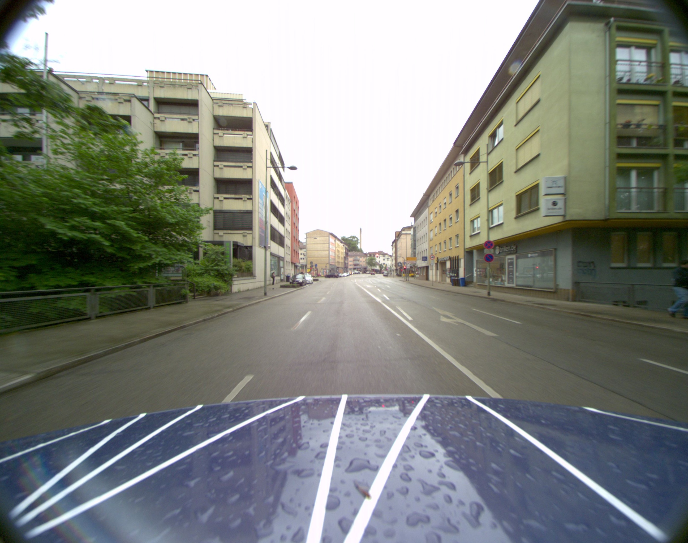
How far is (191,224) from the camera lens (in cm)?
1127

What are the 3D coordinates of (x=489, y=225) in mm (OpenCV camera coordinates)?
(10976, -3685, 18338)

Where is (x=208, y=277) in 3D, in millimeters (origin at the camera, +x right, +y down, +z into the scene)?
(-9078, 201, 16044)

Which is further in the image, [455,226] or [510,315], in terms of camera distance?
[455,226]

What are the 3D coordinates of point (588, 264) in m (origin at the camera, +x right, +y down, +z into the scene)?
(11.87, -0.49, 11.82)

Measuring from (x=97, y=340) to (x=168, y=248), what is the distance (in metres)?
6.83

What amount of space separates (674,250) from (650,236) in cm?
149

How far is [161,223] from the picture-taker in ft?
34.3

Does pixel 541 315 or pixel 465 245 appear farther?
pixel 465 245

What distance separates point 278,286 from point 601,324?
25.7m

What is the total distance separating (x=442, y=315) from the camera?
9.24 metres

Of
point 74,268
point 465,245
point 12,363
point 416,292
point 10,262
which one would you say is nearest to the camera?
point 12,363

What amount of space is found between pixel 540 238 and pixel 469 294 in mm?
5906

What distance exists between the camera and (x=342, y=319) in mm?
8649

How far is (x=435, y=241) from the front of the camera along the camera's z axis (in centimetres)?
3864

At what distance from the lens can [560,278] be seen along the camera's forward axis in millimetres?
12615

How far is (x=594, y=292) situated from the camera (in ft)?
38.9

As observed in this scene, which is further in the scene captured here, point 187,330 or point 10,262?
point 10,262

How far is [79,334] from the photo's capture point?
20.5 feet

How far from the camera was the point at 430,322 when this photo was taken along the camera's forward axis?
7862 millimetres

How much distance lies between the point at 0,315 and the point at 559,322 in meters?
15.2

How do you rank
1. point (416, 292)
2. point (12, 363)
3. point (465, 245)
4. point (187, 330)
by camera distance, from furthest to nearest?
point (465, 245) > point (416, 292) > point (187, 330) > point (12, 363)

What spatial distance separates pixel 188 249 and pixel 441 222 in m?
31.9
